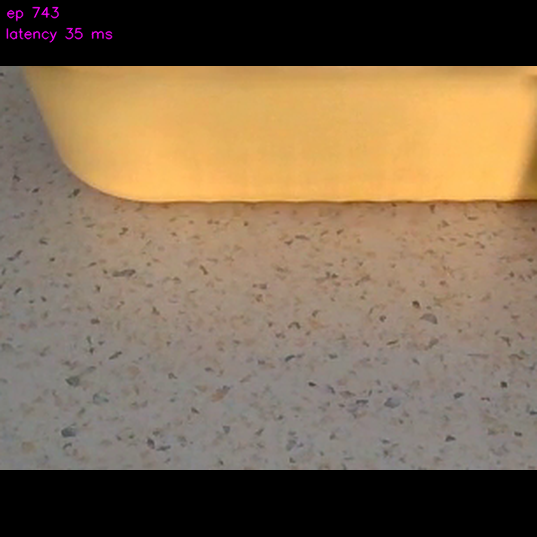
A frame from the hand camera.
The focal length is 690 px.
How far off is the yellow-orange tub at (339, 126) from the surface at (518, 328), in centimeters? About 8.5 cm
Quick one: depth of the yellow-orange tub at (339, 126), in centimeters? About 21.9 cm
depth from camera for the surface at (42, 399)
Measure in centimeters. About 20.0 cm
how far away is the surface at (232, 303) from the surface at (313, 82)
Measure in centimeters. About 7.2 cm
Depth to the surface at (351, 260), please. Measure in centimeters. About 23.5 cm
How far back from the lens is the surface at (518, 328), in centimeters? About 21.3 cm
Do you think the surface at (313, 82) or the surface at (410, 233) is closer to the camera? The surface at (313, 82)
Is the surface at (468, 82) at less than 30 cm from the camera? Yes
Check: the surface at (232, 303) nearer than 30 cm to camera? Yes
